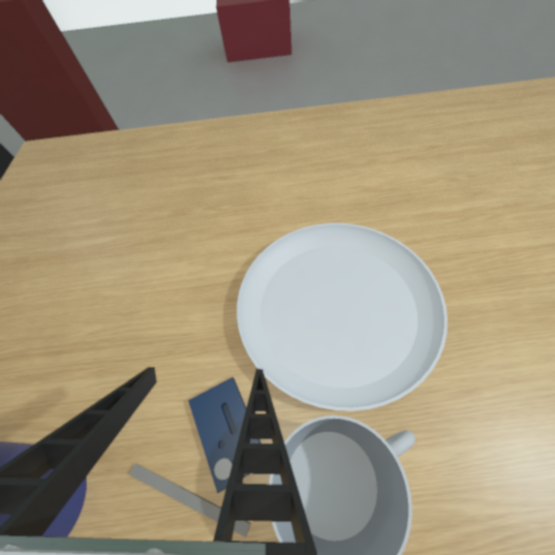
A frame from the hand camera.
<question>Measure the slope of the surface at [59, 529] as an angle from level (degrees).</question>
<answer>87</answer>
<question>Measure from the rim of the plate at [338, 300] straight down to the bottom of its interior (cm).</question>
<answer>1.9</answer>
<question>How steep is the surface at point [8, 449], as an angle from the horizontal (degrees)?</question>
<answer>87</answer>
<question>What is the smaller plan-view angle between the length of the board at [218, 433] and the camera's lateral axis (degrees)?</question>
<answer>64</answer>
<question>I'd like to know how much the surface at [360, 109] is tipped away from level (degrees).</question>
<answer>0</answer>
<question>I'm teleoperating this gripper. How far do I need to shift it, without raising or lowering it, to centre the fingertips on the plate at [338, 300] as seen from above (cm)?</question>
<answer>14.6</answer>
